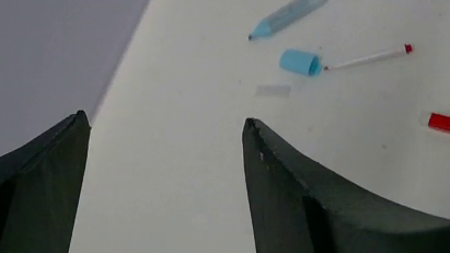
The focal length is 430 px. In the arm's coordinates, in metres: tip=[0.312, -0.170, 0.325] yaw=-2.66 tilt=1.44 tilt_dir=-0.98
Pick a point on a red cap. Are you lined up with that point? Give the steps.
Red cap: at (445, 123)
Where the gripper would land, going straight down: (412, 241)
Error right in the image ≈ 0.050 m
Error up in the image ≈ 0.092 m
Image right, in the arm's axes = (cos(yaw), sin(yaw)) = (cos(-2.66), sin(-2.66)) = (-0.886, -0.463)
Image up, in the arm's axes = (-sin(yaw), cos(yaw)) = (0.463, -0.886)
Move = error right × image right + error up × image up = 0.050 × (-0.886, -0.463) + 0.092 × (0.463, -0.886) = (-0.002, -0.105) m
Goal = tip + move = (0.312, -0.170) + (-0.002, -0.105) = (0.310, -0.275) m
Distance to move = √((-0.002)² + (-0.105)²) = 0.105 m
Lined up (within 0.02 m)? 0.105 ≥ 0.02, so no
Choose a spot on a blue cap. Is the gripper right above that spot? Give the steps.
Blue cap: at (304, 62)
Where the gripper would land, going straight down: (412, 241)
Error right in the image ≈ -0.062 m
Error up in the image ≈ 0.189 m
Image right, in the arm's axes = (cos(yaw), sin(yaw)) = (cos(-2.66), sin(-2.66)) = (-0.886, -0.463)
Image up, in the arm's axes = (-sin(yaw), cos(yaw)) = (0.463, -0.886)
Move = error right × image right + error up × image up = -0.062 × (-0.886, -0.463) + 0.189 × (0.463, -0.886) = (0.142, -0.139) m
Goal = tip + move = (0.312, -0.170) + (0.142, -0.139) = (0.454, -0.309) m
Distance to move = √(0.142² + (-0.139)²) = 0.199 m
Lined up (within 0.02 m)? 0.199 ≥ 0.02, so no
